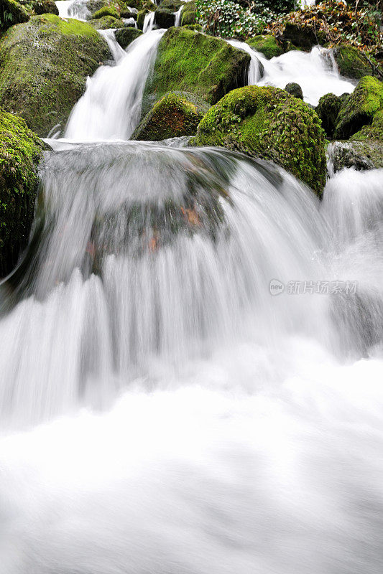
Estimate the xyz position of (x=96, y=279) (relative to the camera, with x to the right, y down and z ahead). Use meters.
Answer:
(-0.74, -0.06, 2.62)

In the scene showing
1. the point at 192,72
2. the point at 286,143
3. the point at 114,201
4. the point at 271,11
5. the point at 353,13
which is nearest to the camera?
the point at 114,201

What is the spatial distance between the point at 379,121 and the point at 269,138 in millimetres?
2254

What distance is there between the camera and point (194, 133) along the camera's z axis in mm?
5832

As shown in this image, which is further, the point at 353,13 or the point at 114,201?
the point at 353,13

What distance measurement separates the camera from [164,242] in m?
2.79

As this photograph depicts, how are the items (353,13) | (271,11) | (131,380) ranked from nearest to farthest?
(131,380)
(353,13)
(271,11)

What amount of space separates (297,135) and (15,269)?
346 cm

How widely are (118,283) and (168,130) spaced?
4.26 metres

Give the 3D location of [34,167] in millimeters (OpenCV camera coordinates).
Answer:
(-1461, -1111, 3141)

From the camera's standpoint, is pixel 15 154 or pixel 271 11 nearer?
pixel 15 154

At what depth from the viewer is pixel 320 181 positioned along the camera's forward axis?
168 inches

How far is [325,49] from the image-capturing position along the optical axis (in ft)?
37.0

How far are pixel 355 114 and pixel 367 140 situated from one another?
88cm

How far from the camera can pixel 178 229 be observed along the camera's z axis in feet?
9.41

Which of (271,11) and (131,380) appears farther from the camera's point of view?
(271,11)

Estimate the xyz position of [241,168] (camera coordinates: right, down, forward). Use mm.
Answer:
(570, -1339, 3832)

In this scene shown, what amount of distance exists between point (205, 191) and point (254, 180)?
2.74 feet

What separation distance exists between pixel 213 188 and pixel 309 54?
37.9 feet

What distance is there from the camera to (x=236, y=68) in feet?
24.7

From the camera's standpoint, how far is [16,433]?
6.67ft

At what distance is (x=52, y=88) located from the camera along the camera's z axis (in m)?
7.83

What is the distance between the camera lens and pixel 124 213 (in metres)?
2.85
